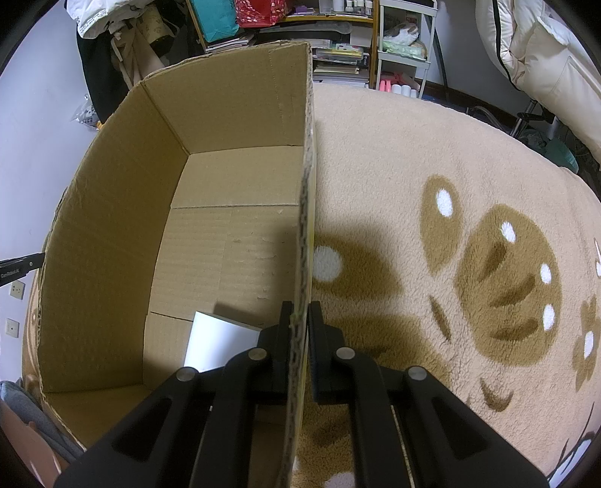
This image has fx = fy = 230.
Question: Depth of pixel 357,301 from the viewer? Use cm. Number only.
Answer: 15.8

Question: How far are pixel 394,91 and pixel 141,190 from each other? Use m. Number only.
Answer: 1.001

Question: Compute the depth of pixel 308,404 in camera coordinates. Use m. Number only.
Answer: 0.130

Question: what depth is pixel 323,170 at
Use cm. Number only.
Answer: 20.7

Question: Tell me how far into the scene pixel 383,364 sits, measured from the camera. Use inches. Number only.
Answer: 5.4

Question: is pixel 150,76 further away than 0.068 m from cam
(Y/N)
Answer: Y

